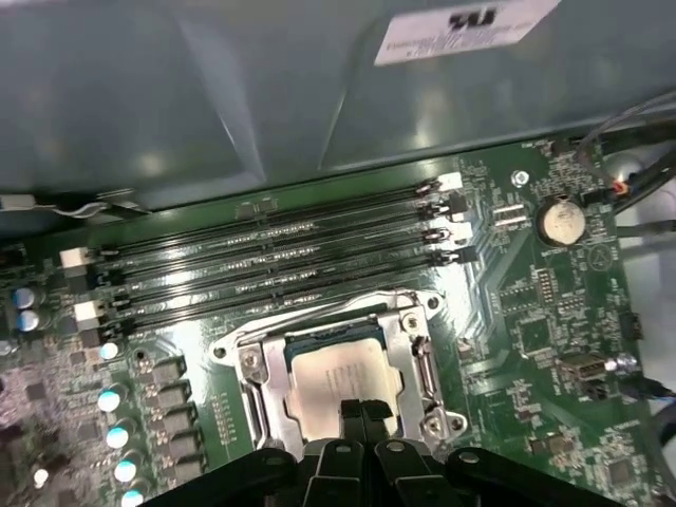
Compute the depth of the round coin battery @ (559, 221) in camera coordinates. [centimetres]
18.7
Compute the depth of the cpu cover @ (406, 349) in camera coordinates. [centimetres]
17.8
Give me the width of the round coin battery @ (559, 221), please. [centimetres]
2.3
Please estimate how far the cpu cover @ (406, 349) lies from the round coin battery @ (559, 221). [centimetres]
9.0
